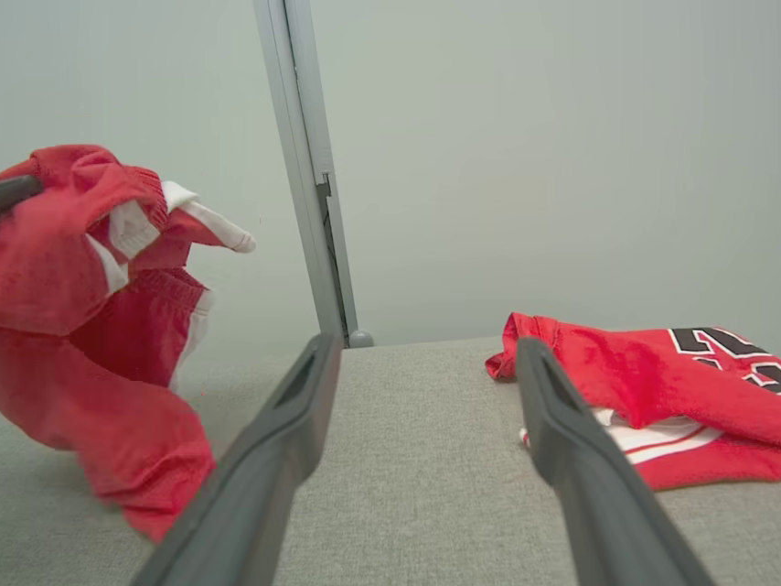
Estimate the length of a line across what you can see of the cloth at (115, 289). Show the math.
Physical size ≈ 15.9 cm
Opposite edges: (11, 421), (192, 193)
Size in the image = √((192 - 11)² + (421 - 193)²) = 291 px
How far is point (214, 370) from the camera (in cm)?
43.4
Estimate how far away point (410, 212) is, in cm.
66.6
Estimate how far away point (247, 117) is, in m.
0.609
